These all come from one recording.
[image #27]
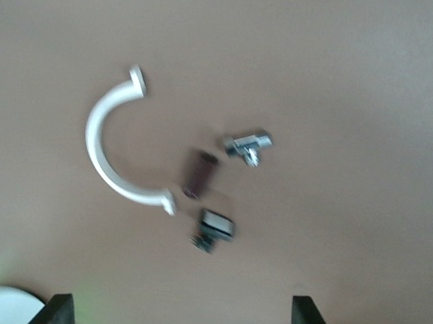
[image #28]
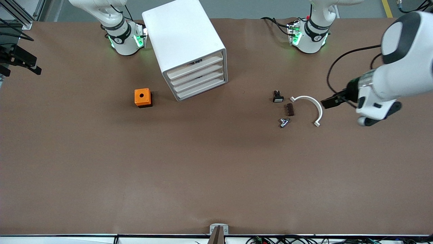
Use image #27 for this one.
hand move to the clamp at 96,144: left by 0.136 meters, up by 0.076 meters, forward by 0.336 meters
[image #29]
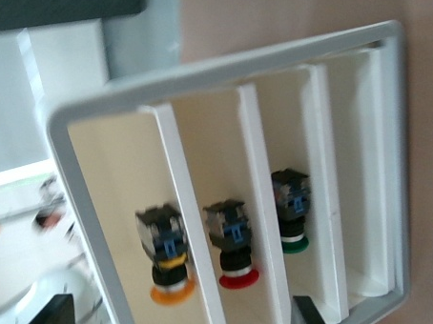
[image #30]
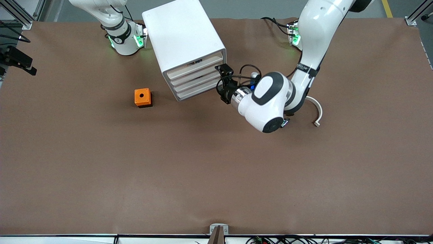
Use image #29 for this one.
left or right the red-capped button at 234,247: right
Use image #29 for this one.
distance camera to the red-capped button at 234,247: 0.341 meters
